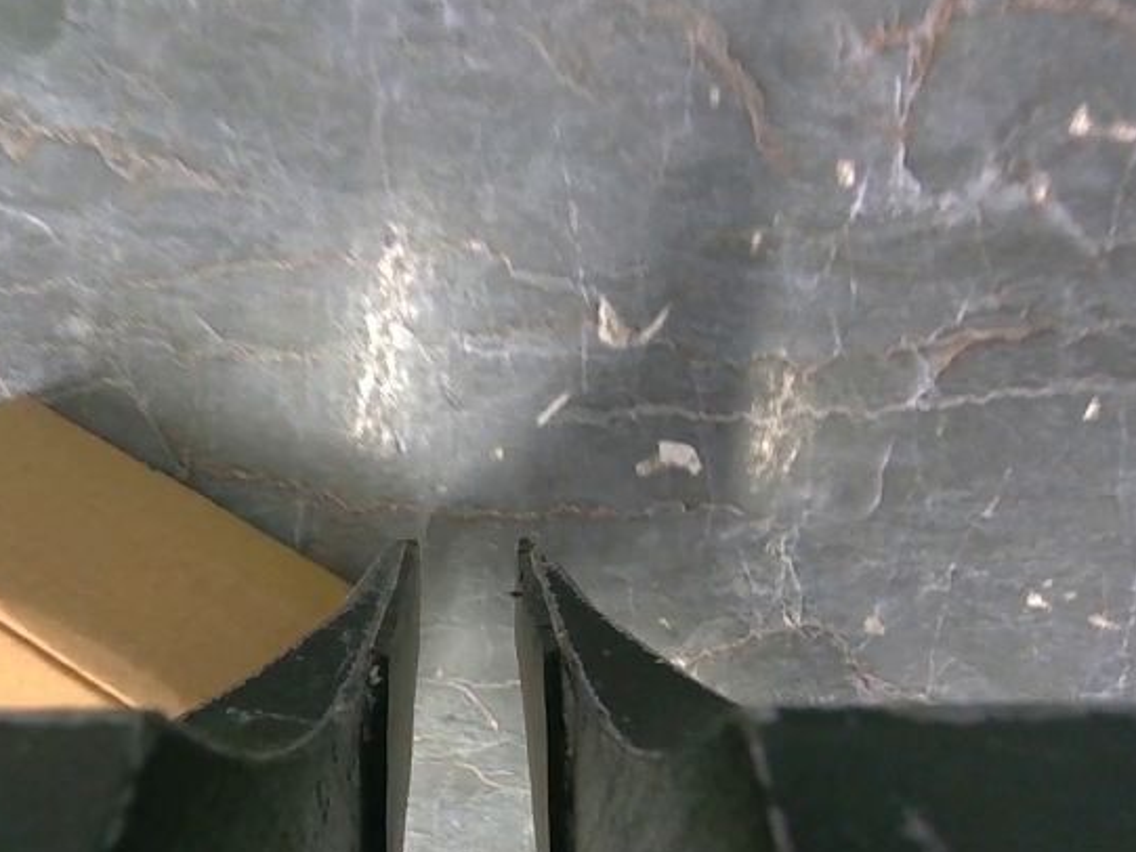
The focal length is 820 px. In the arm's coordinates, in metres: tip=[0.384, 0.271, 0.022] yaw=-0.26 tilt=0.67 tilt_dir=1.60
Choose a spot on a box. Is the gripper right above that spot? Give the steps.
Box: pixel (3, 561)
Going straight down, the gripper lands at: (472, 550)
Gap right in the picture ≈ -0.062 m
Gap up in the picture ≈ 0.010 m
Picture right, in the arm's axes = (cos(yaw), sin(yaw)) = (cos(-0.26), sin(-0.26)) = (0.966, -0.257)
Picture up, in the arm's axes = (-sin(yaw), cos(yaw)) = (0.257, 0.966)
Move = gap right × picture right + gap up × picture up = -0.062 × (0.966, -0.257) + 0.010 × (0.257, 0.966) = (-0.057, 0.026) m
Goal = tip + move = (0.384, 0.271) + (-0.057, 0.026) = (0.327, 0.297) m
Length of the move = √((-0.057)² + 0.026²) = 0.063 m
Lined up (within 0.02 m)? 0.063 ≥ 0.02, so no
